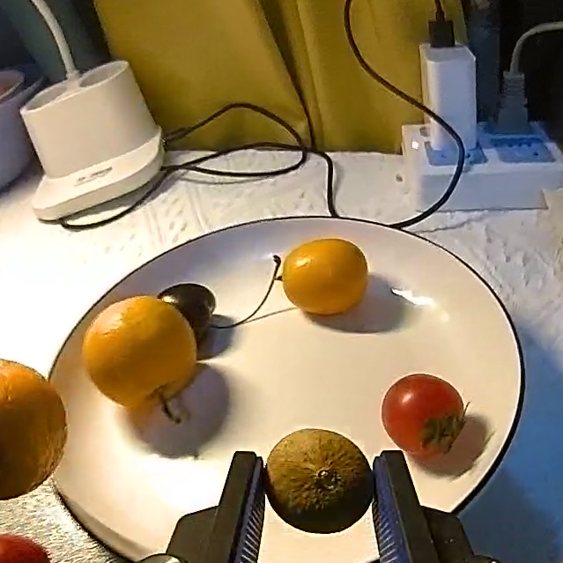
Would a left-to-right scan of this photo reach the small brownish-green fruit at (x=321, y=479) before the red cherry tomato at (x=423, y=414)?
yes
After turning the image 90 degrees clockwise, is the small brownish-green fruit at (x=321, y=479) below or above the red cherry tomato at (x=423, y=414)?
above
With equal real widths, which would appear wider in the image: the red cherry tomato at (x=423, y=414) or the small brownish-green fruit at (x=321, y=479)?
the small brownish-green fruit
